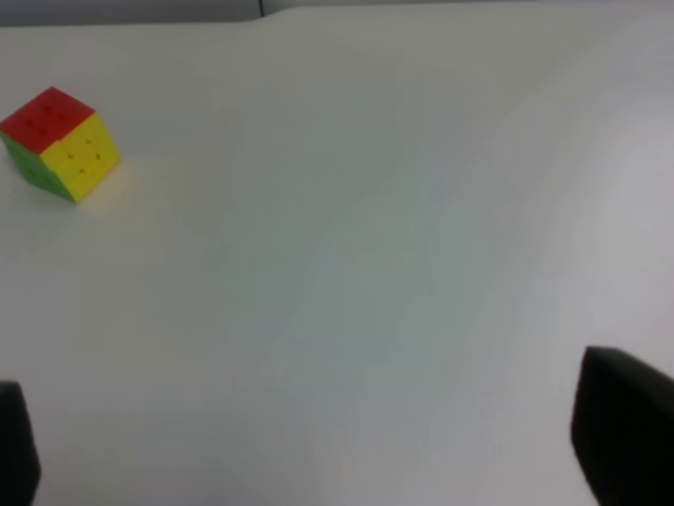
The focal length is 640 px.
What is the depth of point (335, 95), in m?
0.537
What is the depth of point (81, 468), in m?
0.370
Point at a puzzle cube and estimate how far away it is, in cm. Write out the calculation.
Location: (61, 148)
Opposite edges: (22, 174), (99, 118)
Apparent size = sqrt((99 - 22)^2 + (174 - 118)^2) = 95 px
Real size: about 7.2 cm
Distance = focal length * real size / apparent size = 640 * 7.2 / 95 = 48.5 cm
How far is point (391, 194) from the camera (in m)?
0.477
